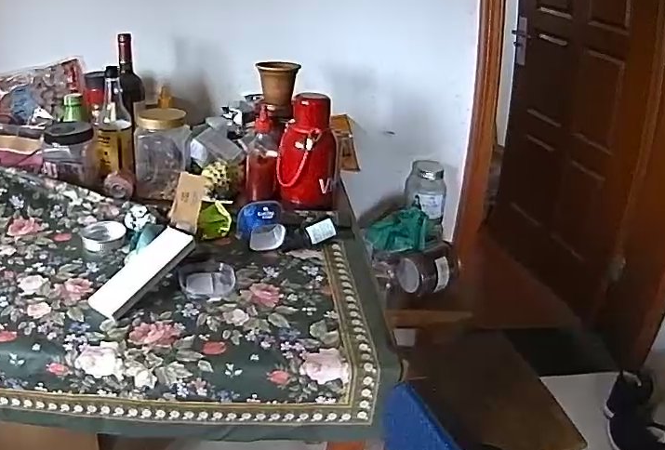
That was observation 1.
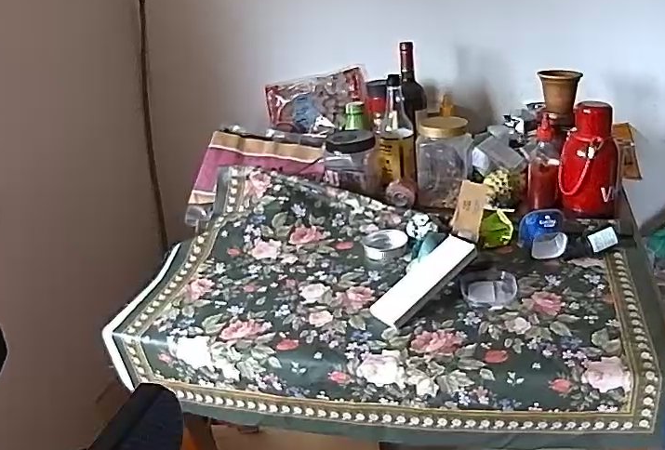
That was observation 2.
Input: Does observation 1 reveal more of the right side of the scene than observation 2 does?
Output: Yes
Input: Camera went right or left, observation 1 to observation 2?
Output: Left
